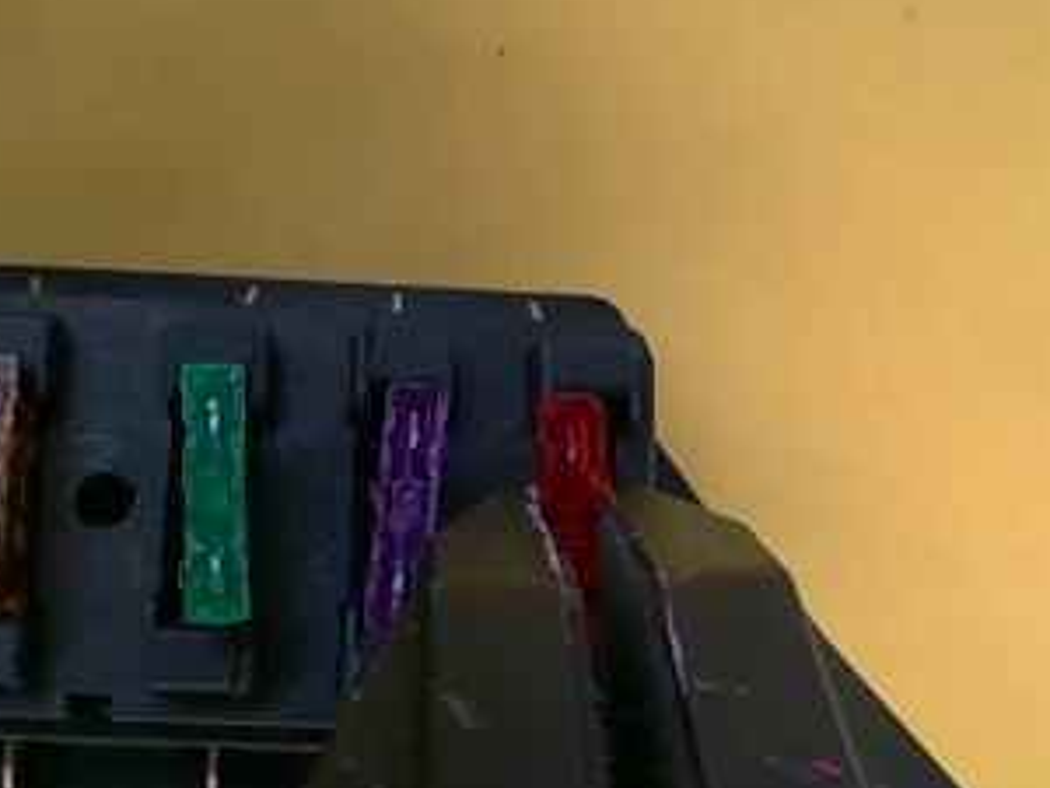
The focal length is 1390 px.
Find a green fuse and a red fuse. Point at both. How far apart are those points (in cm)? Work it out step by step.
Green fuse: at (211, 386), depth ≈ 11.3 cm
Red fuse: at (568, 422), depth ≈ 10.5 cm
Difference across the image ≈ 2.9 cm
Depth difference = 11.3 − 10.5 = 0.8 cm
Straight-line distance = √(difference across the image² + depth difference²) = √(2.9² + 0.8²) = 3.0 cm
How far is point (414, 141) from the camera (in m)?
0.147
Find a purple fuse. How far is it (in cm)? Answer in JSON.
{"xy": [414, 439], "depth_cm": 11.4}
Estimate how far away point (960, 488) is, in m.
0.145
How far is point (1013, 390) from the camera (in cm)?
14.7
